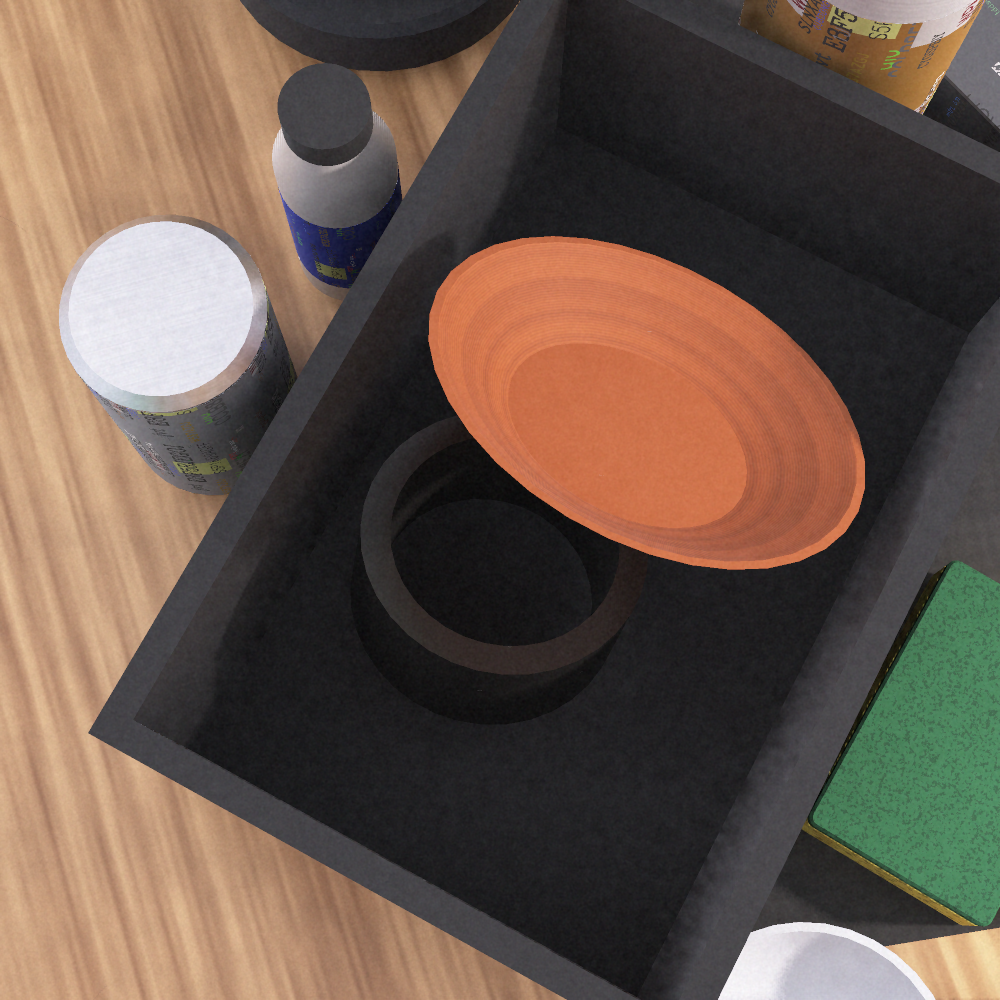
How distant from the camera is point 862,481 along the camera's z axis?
21.44 inches

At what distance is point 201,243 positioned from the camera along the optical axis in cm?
55.5

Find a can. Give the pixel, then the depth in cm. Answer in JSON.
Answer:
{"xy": [178, 346], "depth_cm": 54.8}

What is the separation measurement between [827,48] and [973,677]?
225mm

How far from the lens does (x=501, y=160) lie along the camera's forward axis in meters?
0.625

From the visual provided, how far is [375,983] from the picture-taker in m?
0.622

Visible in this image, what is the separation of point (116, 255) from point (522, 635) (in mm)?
205

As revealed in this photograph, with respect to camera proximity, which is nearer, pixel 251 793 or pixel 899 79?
pixel 251 793

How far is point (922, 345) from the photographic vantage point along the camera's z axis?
0.674 m

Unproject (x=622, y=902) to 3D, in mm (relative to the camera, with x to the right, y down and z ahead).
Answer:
(44, 144, 626)

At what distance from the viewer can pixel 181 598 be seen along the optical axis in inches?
20.92

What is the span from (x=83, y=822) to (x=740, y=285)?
0.319 m

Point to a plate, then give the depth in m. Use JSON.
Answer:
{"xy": [646, 402], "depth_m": 0.565}

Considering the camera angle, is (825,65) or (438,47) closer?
(825,65)

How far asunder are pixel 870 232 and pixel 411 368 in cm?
17.7

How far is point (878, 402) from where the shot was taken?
669mm

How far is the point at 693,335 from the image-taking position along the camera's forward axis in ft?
1.925

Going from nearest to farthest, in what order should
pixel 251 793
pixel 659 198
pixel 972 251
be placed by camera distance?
1. pixel 251 793
2. pixel 972 251
3. pixel 659 198

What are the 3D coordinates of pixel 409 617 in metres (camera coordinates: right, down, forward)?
(-0.029, 0.037, 0.556)
